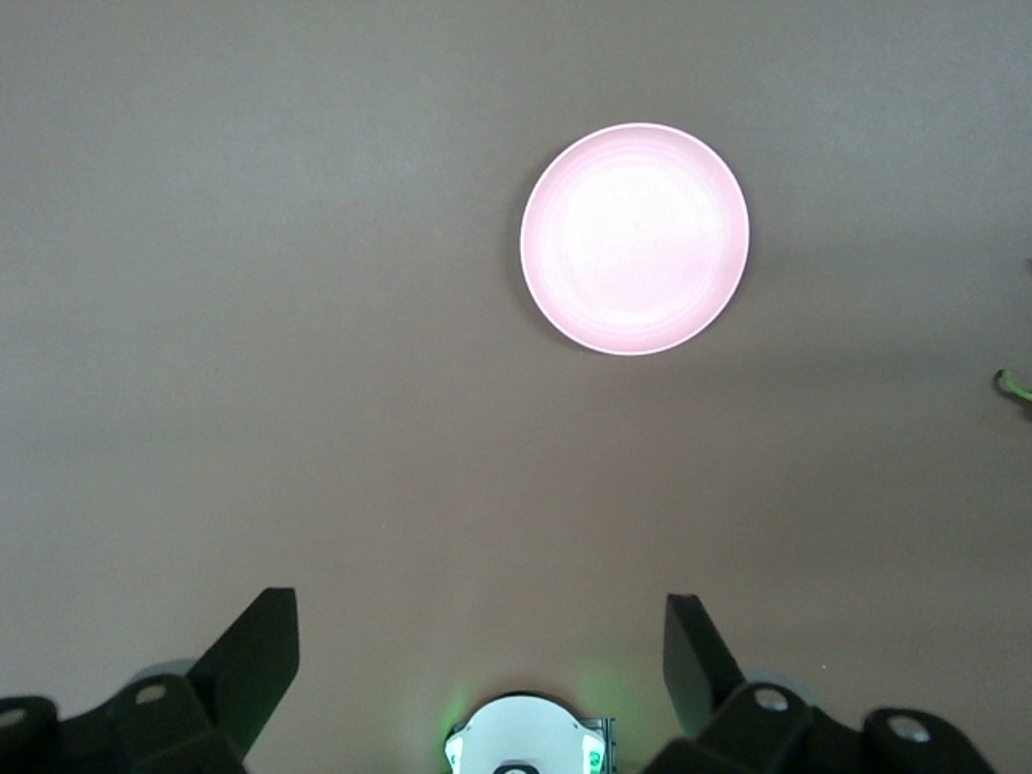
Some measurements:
Q1. Do you know how wide the pale pink plate is?
(a) 20 centimeters
(b) 36 centimeters
A1. (a) 20 centimeters

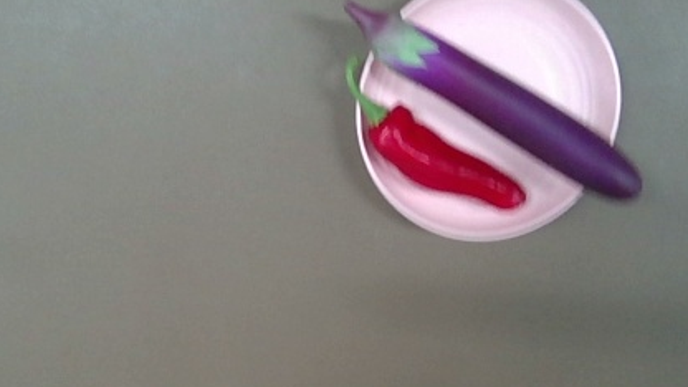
Q2. Do you know how wide the purple eggplant is?
(a) 1 centimeter
(b) 7 centimeters
(c) 2 centimeters
(d) 3 centimeters
A2. (d) 3 centimeters

